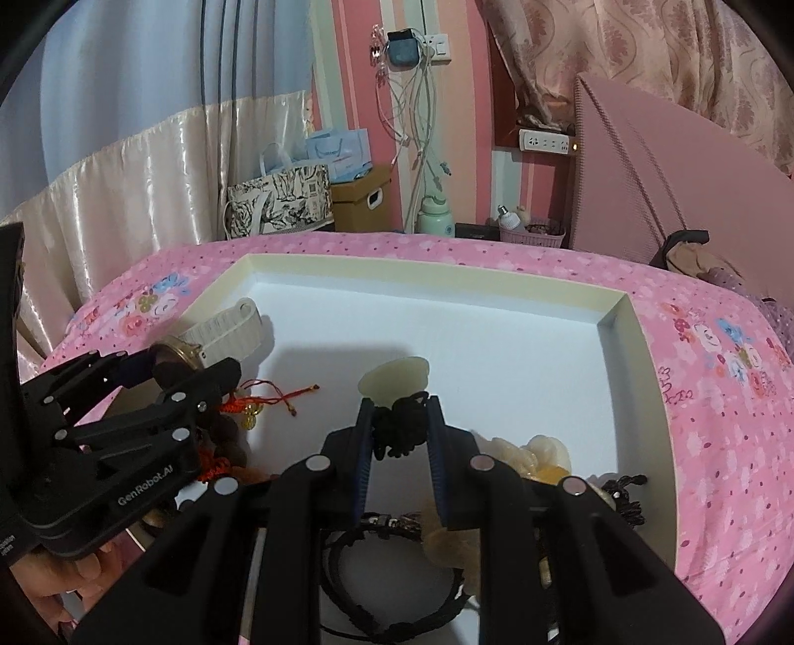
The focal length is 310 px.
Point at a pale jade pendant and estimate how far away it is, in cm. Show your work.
Pixel: (395, 380)
Edges: (363, 397), (429, 363)
Size in the image = sqrt((429 - 363)**2 + (397 - 363)**2) = 74 px
Real size ~ 3.2 cm
Depth = focal length * real size / size in the image = 310 * 3.2 / 74 = 13.4 cm
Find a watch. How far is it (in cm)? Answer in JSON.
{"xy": [191, 353], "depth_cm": 13.7}
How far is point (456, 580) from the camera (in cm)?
9.4
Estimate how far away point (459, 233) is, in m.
0.930
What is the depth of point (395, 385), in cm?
12.6
